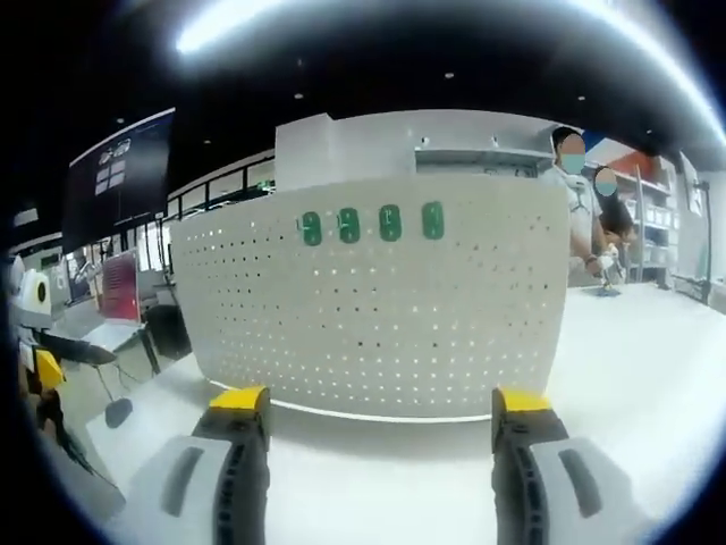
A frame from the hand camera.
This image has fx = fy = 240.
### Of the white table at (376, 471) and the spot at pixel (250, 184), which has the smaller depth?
white table at (376, 471)

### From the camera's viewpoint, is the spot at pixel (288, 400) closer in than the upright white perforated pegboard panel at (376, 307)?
no

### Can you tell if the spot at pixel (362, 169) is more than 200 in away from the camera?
no

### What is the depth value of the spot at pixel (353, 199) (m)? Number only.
0.285

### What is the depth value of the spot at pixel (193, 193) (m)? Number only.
3.817

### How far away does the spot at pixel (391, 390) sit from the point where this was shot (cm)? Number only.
33.6

